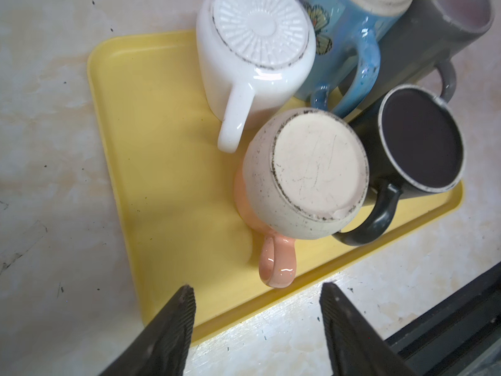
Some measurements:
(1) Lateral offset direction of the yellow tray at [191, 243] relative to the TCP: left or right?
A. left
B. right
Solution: A.
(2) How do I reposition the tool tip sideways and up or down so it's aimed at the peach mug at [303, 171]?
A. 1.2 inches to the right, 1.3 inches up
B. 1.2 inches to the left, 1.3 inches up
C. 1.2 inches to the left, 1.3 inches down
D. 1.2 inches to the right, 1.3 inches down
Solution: A.
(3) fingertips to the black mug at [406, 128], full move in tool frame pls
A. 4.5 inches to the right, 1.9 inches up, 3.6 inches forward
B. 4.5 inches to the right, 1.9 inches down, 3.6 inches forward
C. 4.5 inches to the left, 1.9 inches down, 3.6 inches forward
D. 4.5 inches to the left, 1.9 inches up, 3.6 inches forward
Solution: A.
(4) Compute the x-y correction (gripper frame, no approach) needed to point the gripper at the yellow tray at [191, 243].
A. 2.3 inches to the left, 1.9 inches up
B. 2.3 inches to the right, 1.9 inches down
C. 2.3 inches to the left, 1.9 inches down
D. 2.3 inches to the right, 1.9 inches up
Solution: C.
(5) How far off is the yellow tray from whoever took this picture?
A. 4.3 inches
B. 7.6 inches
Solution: B.
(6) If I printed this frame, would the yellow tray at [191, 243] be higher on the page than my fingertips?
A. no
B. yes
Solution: B.
